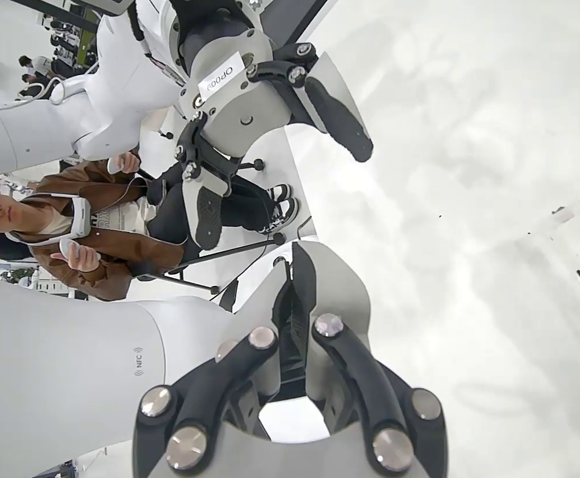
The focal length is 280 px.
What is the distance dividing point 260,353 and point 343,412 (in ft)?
0.088

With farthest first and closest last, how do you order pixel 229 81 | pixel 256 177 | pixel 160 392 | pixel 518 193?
1. pixel 256 177
2. pixel 518 193
3. pixel 229 81
4. pixel 160 392

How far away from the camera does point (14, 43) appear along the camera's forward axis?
2.605 m

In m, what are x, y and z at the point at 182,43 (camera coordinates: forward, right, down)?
(0.199, -0.079, -0.142)

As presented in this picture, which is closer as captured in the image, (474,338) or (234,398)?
(234,398)

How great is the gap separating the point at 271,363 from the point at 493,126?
29.3 cm

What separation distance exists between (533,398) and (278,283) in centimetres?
25.7

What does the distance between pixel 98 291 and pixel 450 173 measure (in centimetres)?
107.3

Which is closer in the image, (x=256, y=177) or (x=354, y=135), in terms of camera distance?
(x=354, y=135)

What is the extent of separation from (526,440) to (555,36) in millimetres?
347

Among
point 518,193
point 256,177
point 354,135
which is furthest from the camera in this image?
point 256,177

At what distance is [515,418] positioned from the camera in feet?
0.713

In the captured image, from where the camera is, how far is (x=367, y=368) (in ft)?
0.230

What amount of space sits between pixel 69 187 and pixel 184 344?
0.864 meters

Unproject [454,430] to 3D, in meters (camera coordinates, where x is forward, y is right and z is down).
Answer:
(0.251, 0.156, 0.183)

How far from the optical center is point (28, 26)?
262.4cm

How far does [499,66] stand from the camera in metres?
0.244

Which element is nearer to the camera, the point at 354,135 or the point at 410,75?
the point at 354,135

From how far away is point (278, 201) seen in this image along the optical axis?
117.9 cm

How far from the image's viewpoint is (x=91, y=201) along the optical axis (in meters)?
0.986

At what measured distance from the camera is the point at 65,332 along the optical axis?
1.086 feet

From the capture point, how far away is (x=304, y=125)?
1.429 ft

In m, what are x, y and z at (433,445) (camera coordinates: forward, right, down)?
(0.057, 0.030, 0.044)
